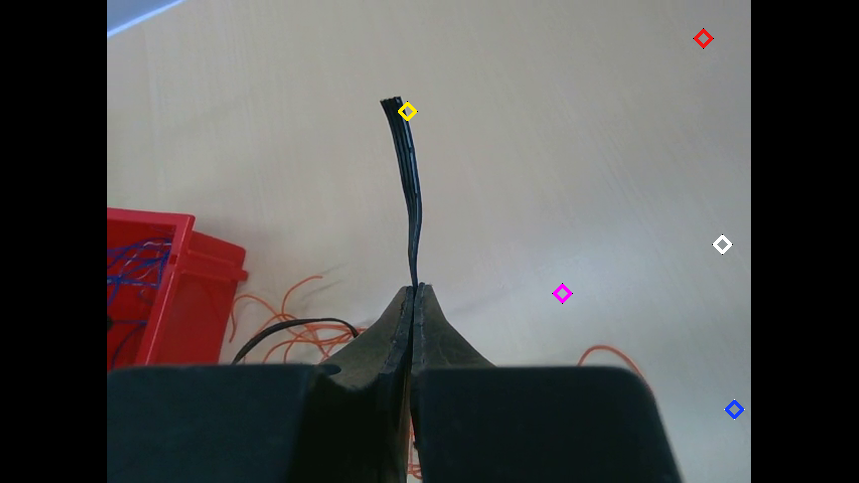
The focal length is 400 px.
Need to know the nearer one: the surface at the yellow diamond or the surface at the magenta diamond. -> the surface at the magenta diamond
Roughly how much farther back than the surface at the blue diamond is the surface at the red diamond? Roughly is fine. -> 0.07 meters
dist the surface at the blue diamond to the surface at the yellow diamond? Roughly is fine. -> 0.33 meters
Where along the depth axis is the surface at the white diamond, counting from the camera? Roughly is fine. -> 0.28 meters
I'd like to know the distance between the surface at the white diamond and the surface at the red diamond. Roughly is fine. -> 0.17 meters
